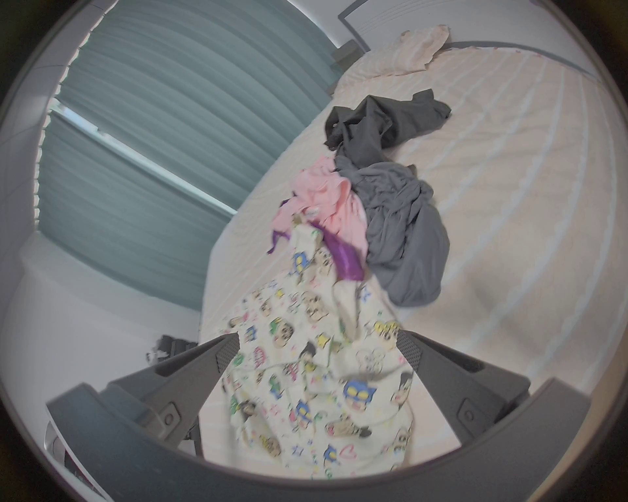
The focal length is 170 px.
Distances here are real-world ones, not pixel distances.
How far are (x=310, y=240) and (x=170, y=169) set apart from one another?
156.5 centimetres

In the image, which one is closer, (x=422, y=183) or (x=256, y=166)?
(x=422, y=183)

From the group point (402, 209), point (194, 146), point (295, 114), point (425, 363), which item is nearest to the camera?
point (425, 363)

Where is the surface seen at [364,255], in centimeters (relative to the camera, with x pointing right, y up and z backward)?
(7.2, -0.6, -23.4)

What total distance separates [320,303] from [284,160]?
88.8 centimetres

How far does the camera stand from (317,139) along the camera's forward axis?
0.685m

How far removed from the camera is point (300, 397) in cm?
23.4

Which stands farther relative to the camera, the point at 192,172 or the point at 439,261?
the point at 192,172

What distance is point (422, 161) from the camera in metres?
0.268

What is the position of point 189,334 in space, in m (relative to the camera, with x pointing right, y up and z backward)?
(-1.604, -1.085, -1.761)

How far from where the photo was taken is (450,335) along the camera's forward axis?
14.9 centimetres

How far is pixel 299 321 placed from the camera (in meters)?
0.317

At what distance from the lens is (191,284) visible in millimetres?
1810

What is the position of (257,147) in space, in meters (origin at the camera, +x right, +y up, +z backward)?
(-0.463, 0.860, -1.236)

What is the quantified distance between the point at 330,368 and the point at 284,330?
0.138 meters

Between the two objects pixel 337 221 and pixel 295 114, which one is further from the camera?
pixel 295 114

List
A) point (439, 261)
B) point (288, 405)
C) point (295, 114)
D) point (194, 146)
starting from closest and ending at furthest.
point (439, 261)
point (288, 405)
point (194, 146)
point (295, 114)

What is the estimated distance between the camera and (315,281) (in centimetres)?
28.0

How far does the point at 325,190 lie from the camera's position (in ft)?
0.876

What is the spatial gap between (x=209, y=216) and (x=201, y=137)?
700 millimetres

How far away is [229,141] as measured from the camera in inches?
44.14

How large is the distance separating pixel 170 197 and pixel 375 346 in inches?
69.06

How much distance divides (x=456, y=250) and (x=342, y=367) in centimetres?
22.8
